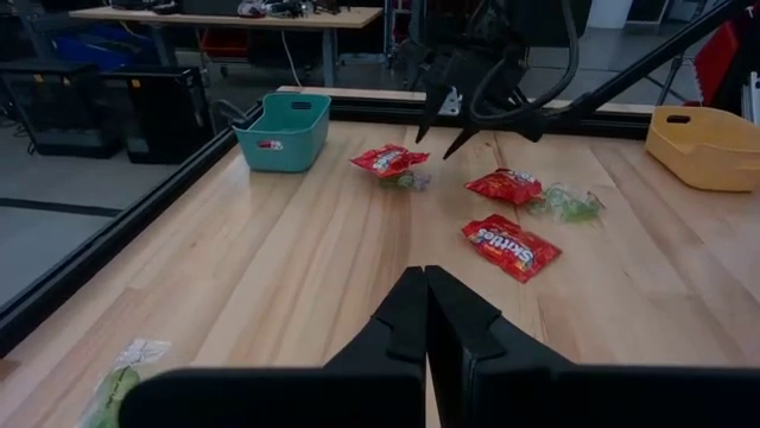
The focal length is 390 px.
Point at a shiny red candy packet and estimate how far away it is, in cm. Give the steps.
Position in the image: (513, 249)
Opposite edges: (474, 221), (542, 267)
Size in pixels = √((542 − 474)² + (267 − 221)²) = 82 px
Physical size ≈ 8.0 cm
Depth = focal length × physical size ÷ size in pixels = 390 × 8.0 ÷ 82 = 38.0 cm
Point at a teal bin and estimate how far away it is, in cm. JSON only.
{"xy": [283, 138], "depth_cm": 46.3}
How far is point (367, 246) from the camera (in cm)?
37.5
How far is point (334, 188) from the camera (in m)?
0.465
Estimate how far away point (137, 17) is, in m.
2.221
